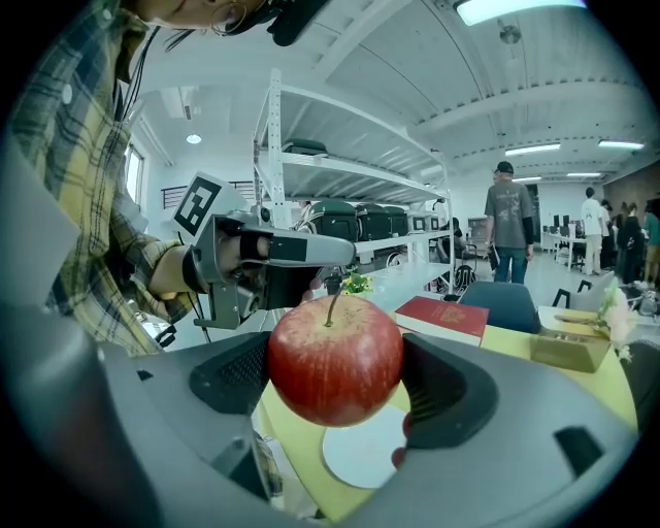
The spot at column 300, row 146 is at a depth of 757 mm.
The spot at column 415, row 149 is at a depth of 1196 mm.
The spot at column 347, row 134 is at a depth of 1003 mm.
